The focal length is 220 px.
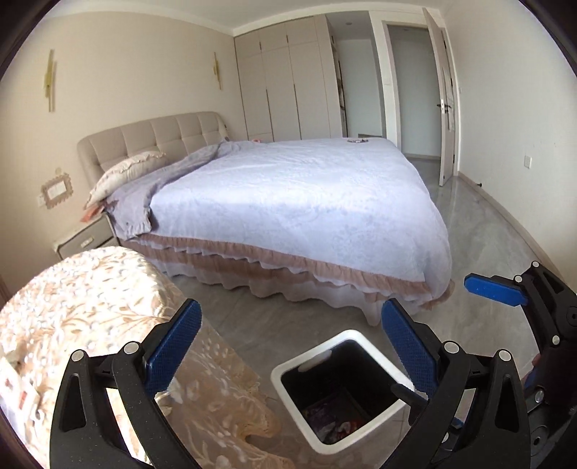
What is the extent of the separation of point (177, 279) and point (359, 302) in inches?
38.96

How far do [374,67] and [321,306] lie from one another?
3998 millimetres

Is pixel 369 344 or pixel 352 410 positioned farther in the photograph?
pixel 352 410

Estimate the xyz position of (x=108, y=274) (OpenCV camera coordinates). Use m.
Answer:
(-0.298, 0.054, 0.272)

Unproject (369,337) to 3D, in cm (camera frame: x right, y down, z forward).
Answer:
(28.5, 34.2, 70.6)

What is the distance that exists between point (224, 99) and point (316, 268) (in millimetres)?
2962

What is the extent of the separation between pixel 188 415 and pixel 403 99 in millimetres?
3994

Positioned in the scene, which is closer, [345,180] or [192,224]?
[345,180]

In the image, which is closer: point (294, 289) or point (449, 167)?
point (294, 289)

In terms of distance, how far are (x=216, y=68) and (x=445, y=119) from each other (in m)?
2.97

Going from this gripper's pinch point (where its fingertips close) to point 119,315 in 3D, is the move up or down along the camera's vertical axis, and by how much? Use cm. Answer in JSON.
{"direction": "down", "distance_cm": 5.1}

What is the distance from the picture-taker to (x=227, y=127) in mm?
2742

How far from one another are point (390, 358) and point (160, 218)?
3.715ft

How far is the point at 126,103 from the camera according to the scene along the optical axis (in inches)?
51.49

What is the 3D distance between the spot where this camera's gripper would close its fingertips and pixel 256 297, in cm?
88.1

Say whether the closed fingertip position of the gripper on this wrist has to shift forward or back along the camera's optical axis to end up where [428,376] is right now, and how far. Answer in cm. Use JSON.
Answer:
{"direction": "back", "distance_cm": 7.2}

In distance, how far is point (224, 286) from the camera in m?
1.02

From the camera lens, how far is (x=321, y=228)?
65.4 centimetres

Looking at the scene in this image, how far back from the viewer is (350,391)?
0.50 metres

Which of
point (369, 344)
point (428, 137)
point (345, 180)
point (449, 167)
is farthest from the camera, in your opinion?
point (428, 137)

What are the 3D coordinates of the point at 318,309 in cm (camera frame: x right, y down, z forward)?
(11.5, 27.3, 86.3)

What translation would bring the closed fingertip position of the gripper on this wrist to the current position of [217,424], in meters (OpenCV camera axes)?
(-0.072, 0.148, 0.027)

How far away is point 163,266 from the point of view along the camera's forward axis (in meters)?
1.17

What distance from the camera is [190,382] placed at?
0.516 ft

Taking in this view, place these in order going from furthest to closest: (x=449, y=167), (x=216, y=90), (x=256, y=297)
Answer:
(x=216, y=90) → (x=449, y=167) → (x=256, y=297)

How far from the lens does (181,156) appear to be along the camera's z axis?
1952mm

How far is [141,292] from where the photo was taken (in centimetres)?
22.6
